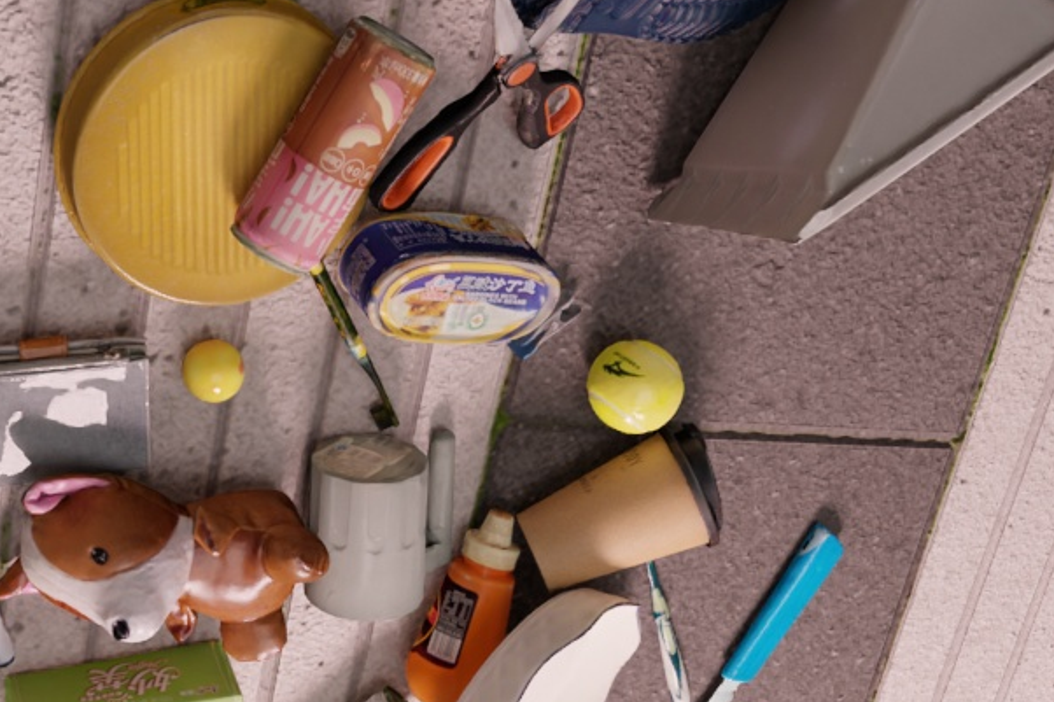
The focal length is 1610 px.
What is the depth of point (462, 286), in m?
1.006
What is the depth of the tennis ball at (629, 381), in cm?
111.6
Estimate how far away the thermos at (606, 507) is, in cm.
114.7
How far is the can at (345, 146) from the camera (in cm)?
93.1
